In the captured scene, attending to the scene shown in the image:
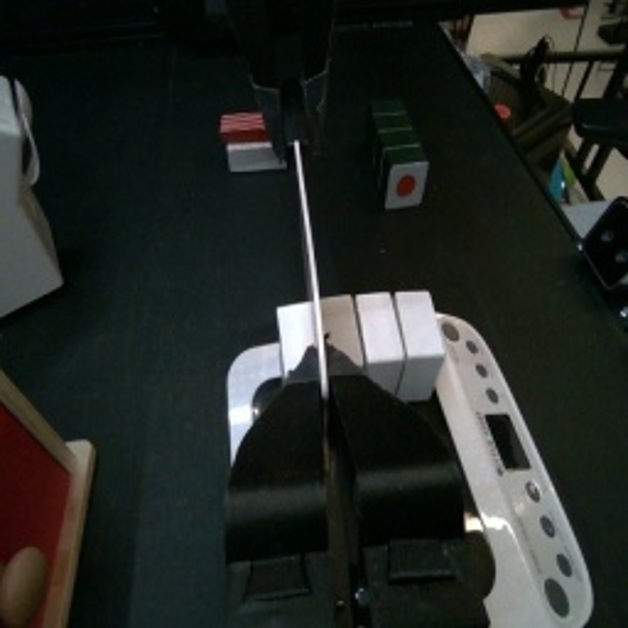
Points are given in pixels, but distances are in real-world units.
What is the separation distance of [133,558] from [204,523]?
0.04 m

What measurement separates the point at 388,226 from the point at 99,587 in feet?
1.00

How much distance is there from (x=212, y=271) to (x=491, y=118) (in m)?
0.37

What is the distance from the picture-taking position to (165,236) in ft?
1.16

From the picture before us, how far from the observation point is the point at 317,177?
41.1cm

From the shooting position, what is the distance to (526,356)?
293mm

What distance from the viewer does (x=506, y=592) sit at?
19.9cm

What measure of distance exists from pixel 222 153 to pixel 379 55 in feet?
0.91

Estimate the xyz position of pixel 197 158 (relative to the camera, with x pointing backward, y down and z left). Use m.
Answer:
(-0.416, -0.129, 0.128)

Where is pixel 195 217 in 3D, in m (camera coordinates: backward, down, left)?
(-0.366, -0.071, 0.114)

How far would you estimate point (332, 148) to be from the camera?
1.438ft

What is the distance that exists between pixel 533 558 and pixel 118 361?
0.939ft

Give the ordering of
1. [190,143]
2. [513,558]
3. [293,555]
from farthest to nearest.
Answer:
[190,143], [513,558], [293,555]

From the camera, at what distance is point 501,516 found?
0.716 ft

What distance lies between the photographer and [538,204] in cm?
38.4

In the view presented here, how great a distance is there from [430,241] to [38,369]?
33.2 centimetres

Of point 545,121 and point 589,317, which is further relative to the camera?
point 545,121

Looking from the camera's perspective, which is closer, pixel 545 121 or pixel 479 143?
pixel 479 143

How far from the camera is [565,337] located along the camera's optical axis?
302mm

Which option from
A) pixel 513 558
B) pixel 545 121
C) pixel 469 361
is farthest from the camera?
pixel 545 121

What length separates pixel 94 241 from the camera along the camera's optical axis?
0.35 m

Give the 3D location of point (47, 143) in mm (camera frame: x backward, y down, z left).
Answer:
(-433, -148, 304)

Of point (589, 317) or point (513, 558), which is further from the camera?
point (589, 317)
